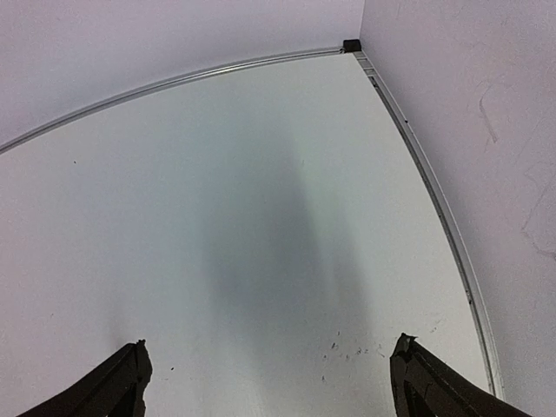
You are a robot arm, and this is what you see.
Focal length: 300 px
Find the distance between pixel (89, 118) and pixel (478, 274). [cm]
It comes to 60.3cm.

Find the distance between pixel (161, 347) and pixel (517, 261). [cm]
It comes to 36.6cm.

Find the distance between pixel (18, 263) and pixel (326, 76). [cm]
It comes to 53.8cm.

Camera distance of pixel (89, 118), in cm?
Roughly 42.7cm from the viewpoint.

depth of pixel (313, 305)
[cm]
About 28.2cm.

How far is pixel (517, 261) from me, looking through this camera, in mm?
I'd estimate 218mm.

